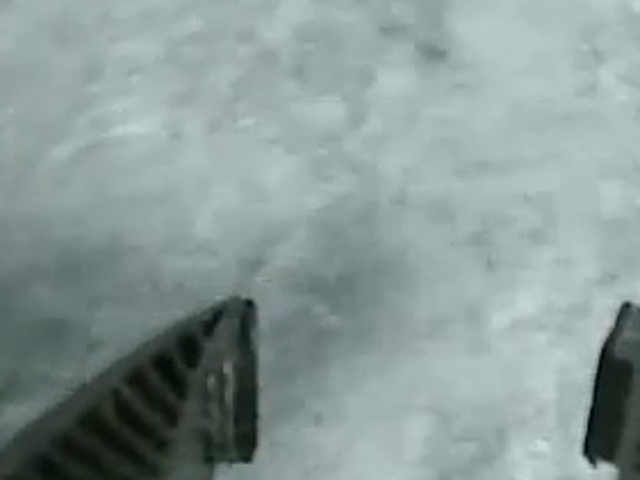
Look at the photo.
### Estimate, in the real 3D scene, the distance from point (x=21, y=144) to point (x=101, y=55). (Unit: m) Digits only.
0.021

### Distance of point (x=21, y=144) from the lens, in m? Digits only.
0.178

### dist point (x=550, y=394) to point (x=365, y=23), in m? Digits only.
0.070

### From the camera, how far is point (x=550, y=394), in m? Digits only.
0.167

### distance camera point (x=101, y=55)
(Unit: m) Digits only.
0.180

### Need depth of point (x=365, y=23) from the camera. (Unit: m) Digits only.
0.178

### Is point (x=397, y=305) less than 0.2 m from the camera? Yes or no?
yes

